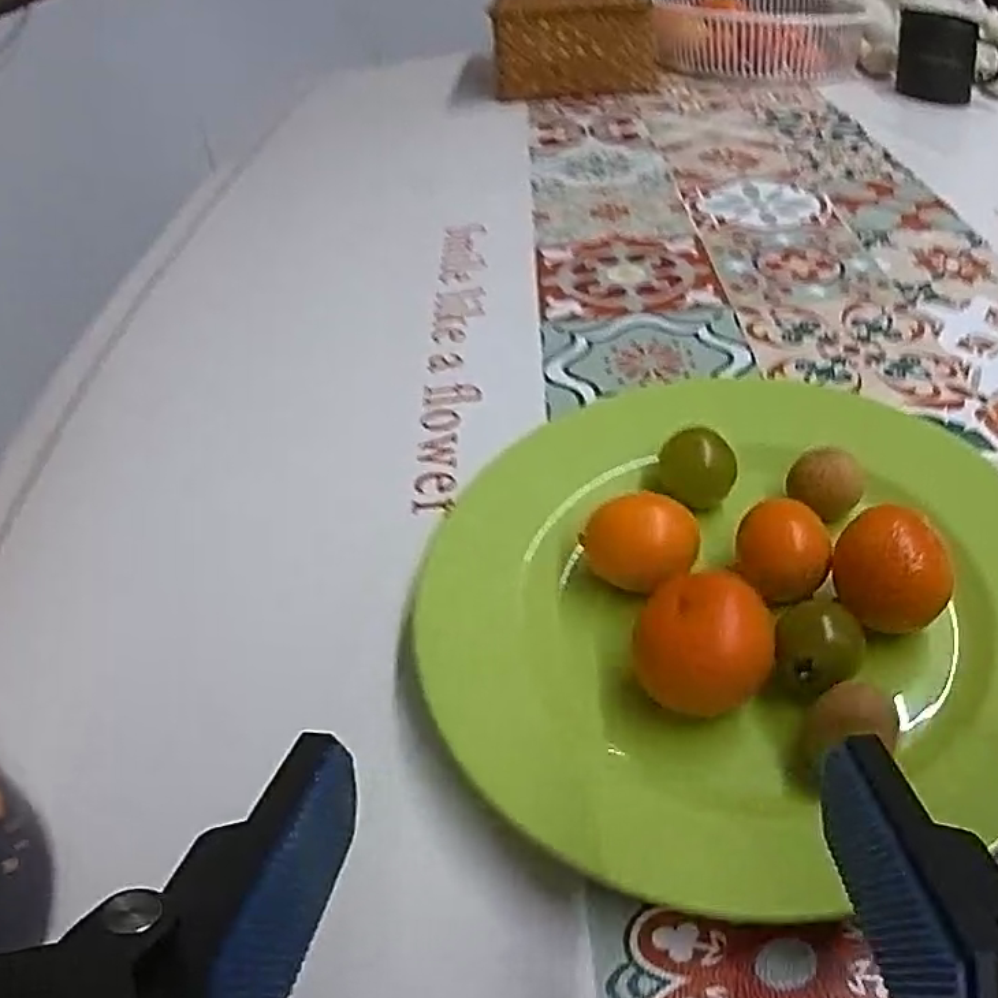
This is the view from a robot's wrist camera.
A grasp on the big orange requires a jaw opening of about 1.6 inches.
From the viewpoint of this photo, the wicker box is 27.1 inches away.
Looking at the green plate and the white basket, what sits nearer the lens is the green plate.
